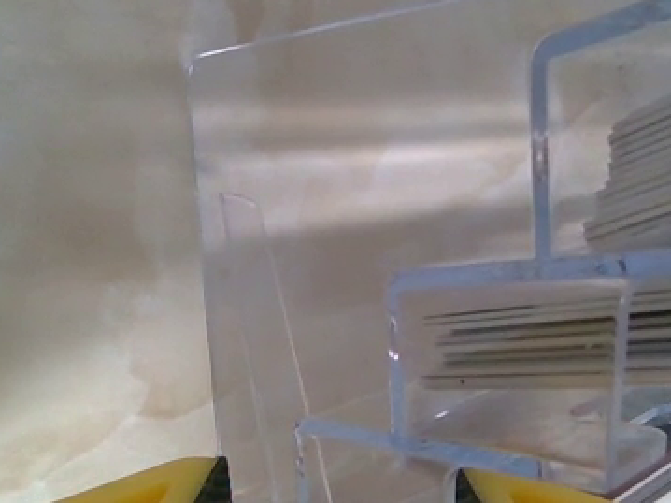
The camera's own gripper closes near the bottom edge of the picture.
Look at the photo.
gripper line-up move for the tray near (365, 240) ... 0.5 centimeters to the right; 0.5 centimeters up
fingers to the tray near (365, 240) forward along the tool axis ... 6.2 centimeters
